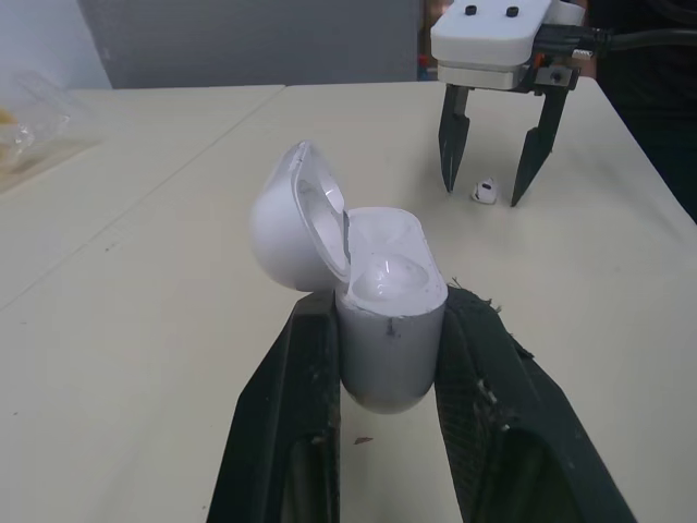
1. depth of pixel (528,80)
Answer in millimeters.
249 mm.
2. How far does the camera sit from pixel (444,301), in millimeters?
Roughly 78 mm from the viewpoint.
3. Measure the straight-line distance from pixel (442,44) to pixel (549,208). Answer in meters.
Around 0.134 m.
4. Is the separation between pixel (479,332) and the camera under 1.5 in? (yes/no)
No.
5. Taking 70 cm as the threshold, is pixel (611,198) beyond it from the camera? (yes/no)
No.
